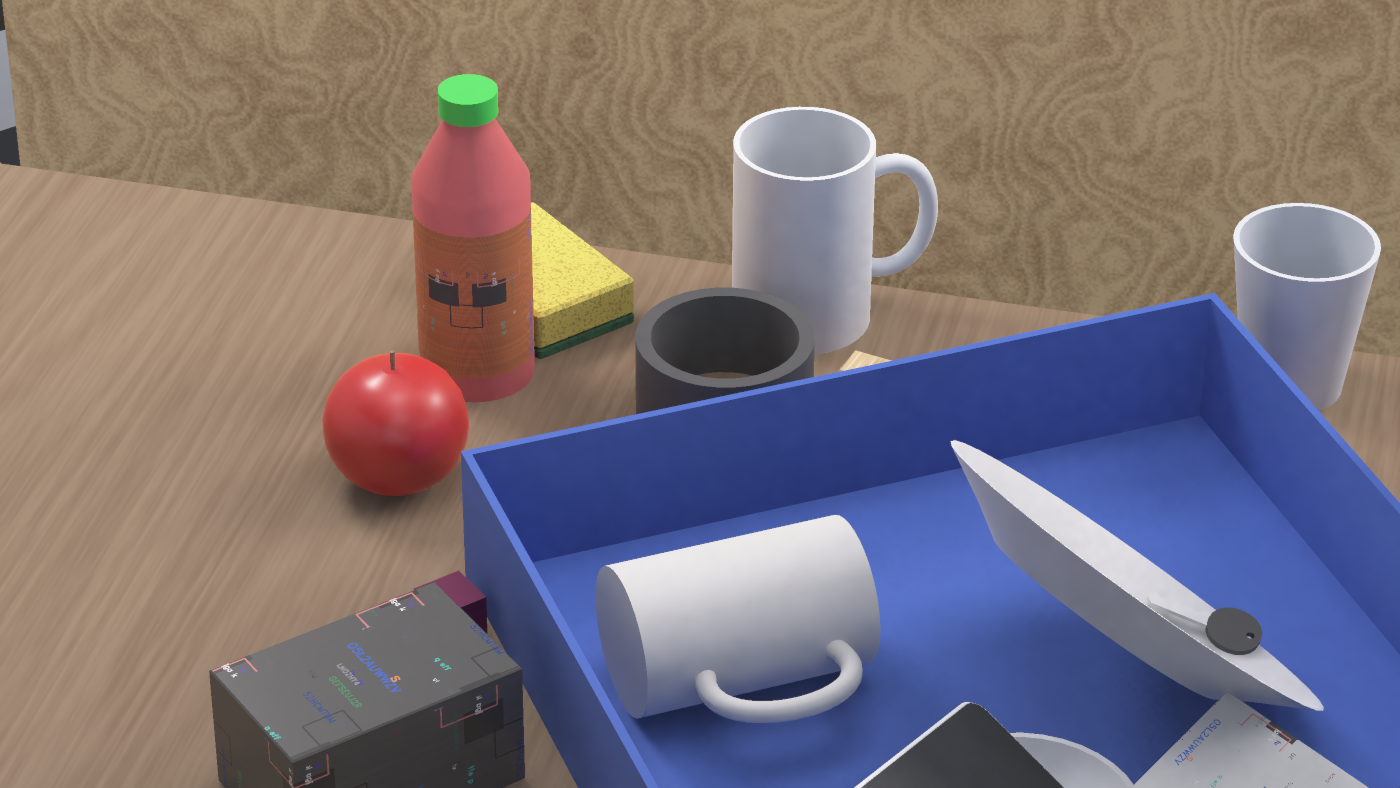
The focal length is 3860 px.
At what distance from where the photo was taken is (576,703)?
5.651 feet

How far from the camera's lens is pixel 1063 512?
6.019ft

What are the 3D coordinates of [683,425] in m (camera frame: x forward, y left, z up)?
(1.871, 0.008, -0.015)

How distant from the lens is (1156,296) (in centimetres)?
237.6

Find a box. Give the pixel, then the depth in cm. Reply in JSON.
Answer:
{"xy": [374, 704], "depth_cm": 169.6}

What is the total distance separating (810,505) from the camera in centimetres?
192.4

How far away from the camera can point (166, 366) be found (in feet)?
6.650

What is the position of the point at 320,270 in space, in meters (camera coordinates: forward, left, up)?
(2.104, 0.207, 0.067)

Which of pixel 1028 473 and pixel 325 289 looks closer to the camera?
pixel 1028 473

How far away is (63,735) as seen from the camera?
1779 millimetres

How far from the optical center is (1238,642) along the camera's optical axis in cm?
180.3

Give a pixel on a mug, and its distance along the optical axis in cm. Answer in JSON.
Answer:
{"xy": [817, 216], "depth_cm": 199.0}

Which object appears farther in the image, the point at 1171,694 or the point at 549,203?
the point at 549,203

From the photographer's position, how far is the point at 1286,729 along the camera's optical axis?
1.782m

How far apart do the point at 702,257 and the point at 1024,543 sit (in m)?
0.780

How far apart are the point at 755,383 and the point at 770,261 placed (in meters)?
0.101

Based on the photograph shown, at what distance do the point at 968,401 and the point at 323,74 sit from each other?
661mm

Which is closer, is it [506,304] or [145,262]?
[506,304]

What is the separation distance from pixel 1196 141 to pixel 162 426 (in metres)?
0.680
